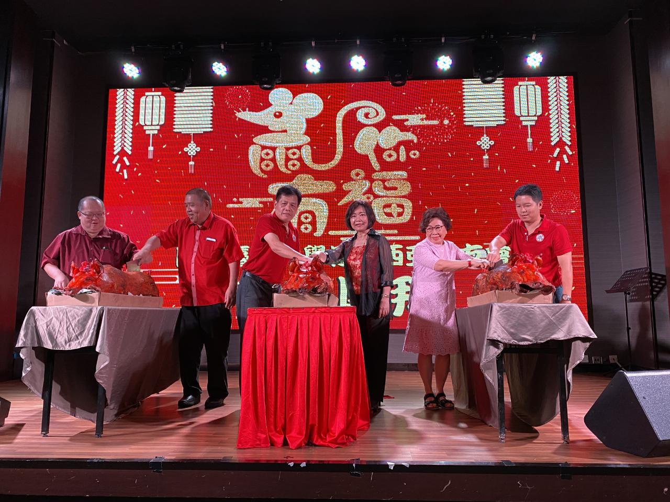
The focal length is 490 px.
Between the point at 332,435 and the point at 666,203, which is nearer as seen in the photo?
the point at 332,435

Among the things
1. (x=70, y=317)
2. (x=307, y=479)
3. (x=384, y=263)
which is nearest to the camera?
(x=307, y=479)

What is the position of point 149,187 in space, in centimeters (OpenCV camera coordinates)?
(-237, -81, 629)

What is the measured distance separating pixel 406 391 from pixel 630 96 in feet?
14.4

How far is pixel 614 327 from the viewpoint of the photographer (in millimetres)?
5895

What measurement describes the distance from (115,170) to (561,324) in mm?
5723

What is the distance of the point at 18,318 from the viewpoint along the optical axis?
5.55m

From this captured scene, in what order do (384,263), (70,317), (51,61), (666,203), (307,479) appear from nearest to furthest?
(307,479) → (70,317) → (384,263) → (666,203) → (51,61)

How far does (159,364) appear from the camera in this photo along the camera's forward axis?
362 centimetres

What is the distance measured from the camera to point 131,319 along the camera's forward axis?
3.08m

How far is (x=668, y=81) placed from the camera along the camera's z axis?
493 centimetres

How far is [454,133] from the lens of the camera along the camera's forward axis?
20.2 ft

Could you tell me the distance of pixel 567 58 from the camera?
636cm

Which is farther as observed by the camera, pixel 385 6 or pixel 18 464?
pixel 385 6

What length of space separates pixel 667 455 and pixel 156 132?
616 centimetres

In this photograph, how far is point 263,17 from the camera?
19.7 ft

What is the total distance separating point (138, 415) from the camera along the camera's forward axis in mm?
3449

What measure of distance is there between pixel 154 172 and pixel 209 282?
3.13m

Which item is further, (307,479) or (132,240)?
(132,240)

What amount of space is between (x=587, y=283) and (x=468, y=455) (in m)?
4.29

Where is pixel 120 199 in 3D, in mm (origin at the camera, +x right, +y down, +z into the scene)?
(-2761, -664, 6328)

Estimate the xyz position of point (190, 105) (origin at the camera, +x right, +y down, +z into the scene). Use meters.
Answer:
(-1.90, -1.90, 6.44)

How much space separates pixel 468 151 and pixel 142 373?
180 inches
